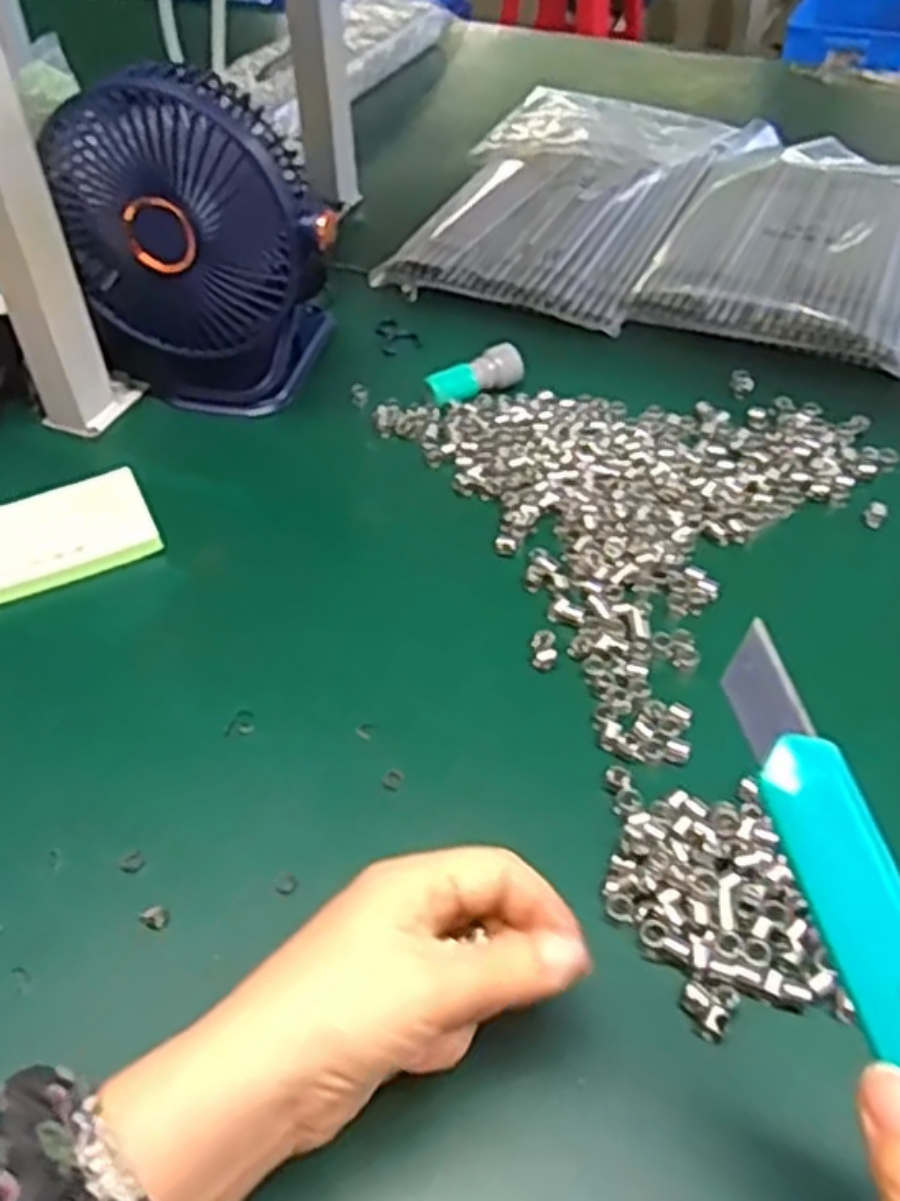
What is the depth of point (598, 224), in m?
0.790
